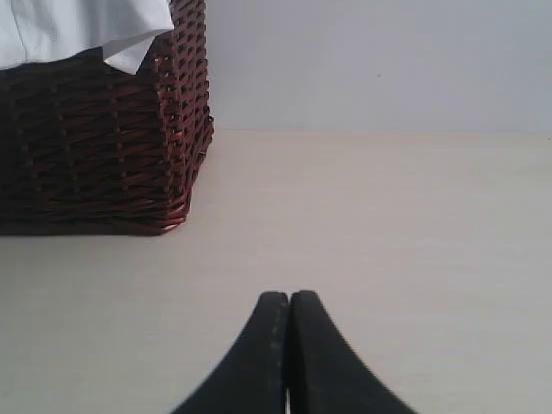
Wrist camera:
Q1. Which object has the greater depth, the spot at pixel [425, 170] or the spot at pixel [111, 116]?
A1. I think the spot at pixel [425, 170].

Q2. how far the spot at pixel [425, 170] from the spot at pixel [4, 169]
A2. Around 44.1 cm, point to point.

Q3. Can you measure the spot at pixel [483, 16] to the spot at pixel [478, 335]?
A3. That's roughly 41.4 cm.

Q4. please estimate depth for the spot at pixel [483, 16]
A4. 59.7 cm, roughly.

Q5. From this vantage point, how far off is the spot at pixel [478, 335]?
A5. 36.8 cm or so.

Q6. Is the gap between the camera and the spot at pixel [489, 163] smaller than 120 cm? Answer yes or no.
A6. yes

